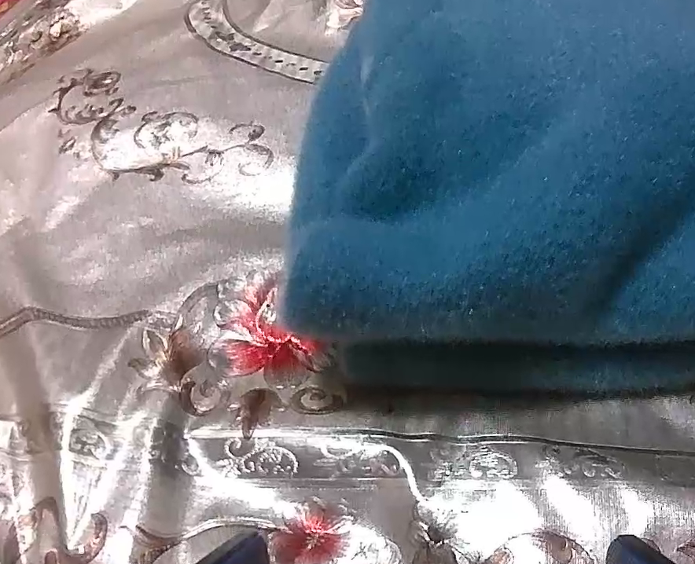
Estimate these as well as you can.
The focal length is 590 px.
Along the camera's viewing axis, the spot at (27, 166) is 315 millimeters out.
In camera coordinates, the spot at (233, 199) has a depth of 275 millimeters.
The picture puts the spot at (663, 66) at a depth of 177 millimeters.
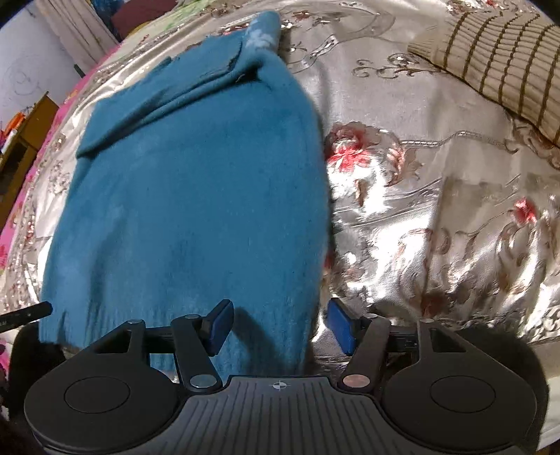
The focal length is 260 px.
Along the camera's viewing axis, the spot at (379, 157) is 186 millimeters out.
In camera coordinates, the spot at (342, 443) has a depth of 39 millimeters.
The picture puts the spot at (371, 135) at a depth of 195 millimeters.
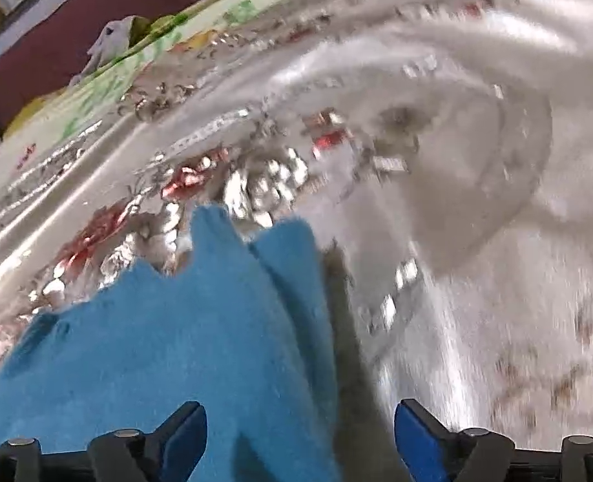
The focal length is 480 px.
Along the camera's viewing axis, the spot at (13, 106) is 1941 millimeters out.
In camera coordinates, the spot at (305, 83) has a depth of 454 millimeters.
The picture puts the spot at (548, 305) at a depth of 182 millimeters.
